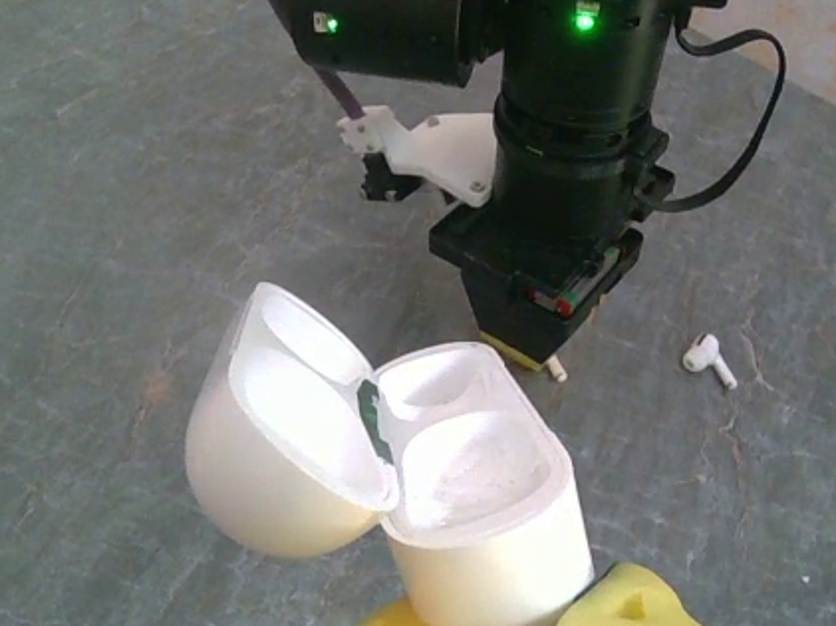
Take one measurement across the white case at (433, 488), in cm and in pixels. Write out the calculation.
Physical size ≈ 4.6 cm
Edges: (219, 354), (586, 584)
Apparent size = √((586 − 219)² + (584 − 354)²) = 433 px
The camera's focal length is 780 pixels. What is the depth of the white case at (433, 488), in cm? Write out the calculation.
Distance from the camera = focal length × physical size / apparent size = 780 × 4.6 / 433 = 8.3 cm
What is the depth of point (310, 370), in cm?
8.7
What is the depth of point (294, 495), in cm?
7.0
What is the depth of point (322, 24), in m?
0.26
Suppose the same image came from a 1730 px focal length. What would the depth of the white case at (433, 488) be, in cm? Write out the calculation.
Distance from the camera = focal length × physical size / apparent size = 1730 × 4.6 / 433 = 18.4 cm
